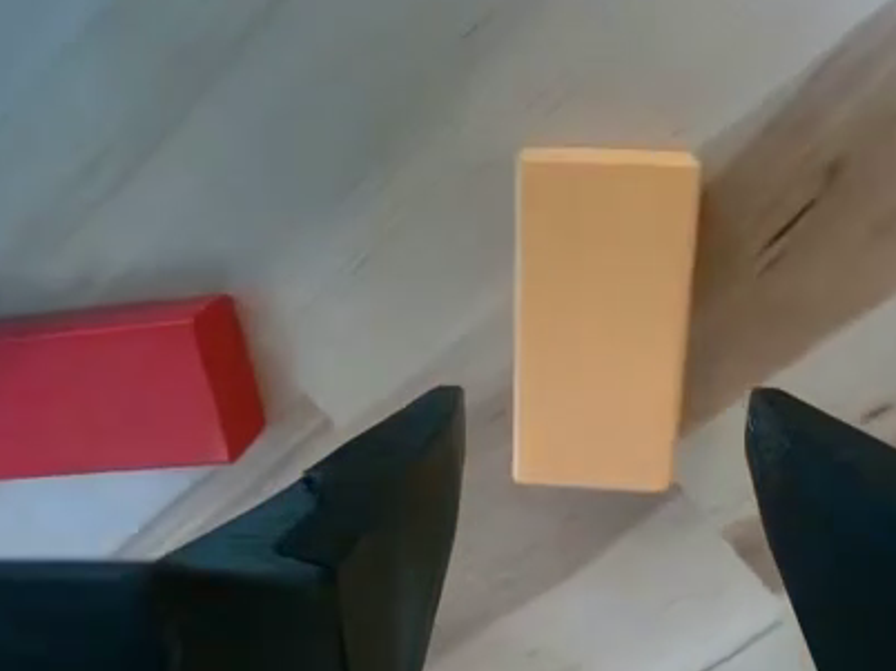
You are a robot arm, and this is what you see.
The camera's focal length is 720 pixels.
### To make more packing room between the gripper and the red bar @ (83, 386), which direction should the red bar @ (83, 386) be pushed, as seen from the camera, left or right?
left

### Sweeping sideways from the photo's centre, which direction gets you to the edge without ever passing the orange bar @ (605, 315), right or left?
left

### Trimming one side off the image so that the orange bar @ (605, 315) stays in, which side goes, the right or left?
left

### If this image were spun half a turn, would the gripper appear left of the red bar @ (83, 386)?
yes

